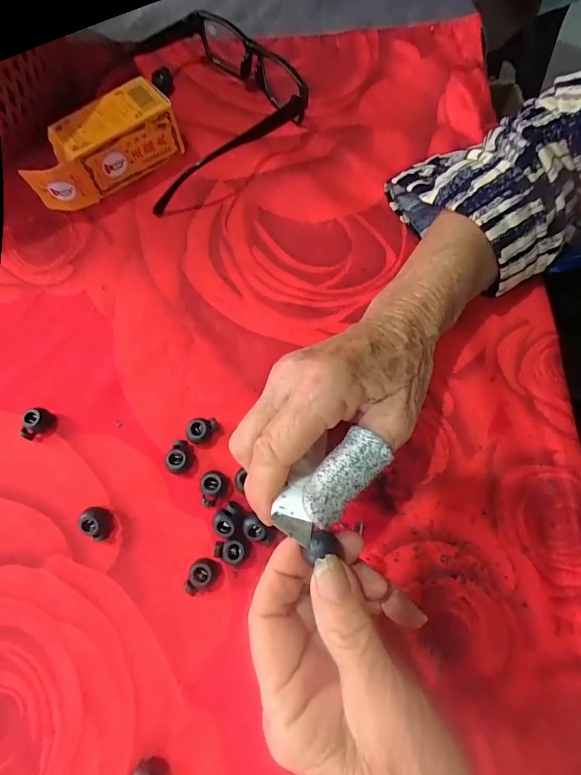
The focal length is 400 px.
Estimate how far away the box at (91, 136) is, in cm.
29.1
